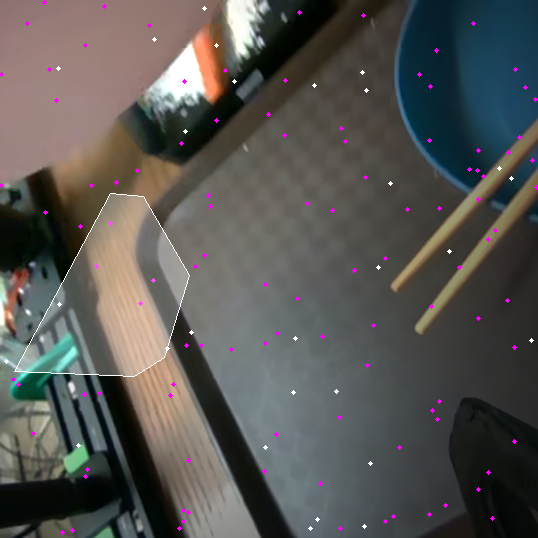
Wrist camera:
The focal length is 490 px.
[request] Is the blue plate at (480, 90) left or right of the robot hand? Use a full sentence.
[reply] To grasp the blue plate at (480, 90), the jaws have to slide right.
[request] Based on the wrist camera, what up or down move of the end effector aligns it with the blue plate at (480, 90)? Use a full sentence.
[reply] Viewed through the wrist-mounted camera, the blue plate at (480, 90) is displaced vertically from the gripper's boresight by 5 centimeters up.
